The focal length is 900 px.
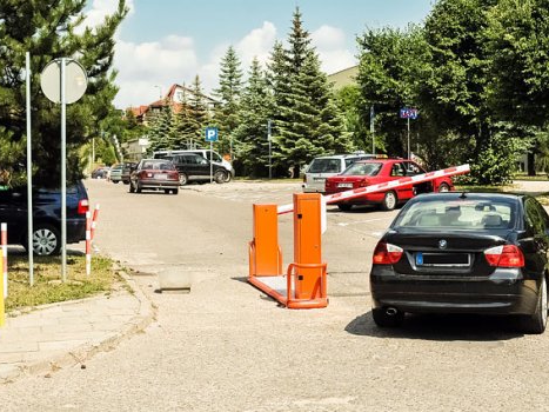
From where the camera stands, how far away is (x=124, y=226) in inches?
907

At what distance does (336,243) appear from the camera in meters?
18.9

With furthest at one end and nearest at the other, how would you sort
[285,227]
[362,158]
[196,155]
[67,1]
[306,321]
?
[196,155] > [362,158] > [285,227] > [67,1] > [306,321]

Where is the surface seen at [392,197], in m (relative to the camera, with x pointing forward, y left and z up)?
(27.48, -3.62, 0.27)

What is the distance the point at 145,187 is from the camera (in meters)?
41.8

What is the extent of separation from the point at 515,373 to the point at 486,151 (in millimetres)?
34474

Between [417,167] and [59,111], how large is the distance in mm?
17358

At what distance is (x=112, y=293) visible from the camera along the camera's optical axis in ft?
36.9

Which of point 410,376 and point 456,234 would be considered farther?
point 456,234

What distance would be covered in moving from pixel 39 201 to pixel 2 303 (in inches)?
290

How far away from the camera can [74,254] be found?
16395mm

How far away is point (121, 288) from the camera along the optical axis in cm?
1174

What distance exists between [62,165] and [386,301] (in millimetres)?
5290

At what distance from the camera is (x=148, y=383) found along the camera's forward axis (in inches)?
268

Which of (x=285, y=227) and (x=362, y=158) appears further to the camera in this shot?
(x=362, y=158)

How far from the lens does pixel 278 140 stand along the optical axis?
205ft

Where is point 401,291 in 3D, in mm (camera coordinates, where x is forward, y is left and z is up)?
(8349, -1188, -798)

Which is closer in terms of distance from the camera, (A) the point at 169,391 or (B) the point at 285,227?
(A) the point at 169,391

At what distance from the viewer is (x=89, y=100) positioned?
13.1m

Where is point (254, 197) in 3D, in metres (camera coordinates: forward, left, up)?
(37.44, 0.82, 0.37)

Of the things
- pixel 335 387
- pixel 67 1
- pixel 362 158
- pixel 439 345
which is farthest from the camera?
pixel 362 158

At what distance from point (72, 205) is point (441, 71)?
26516 millimetres

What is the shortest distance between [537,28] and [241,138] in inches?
1596
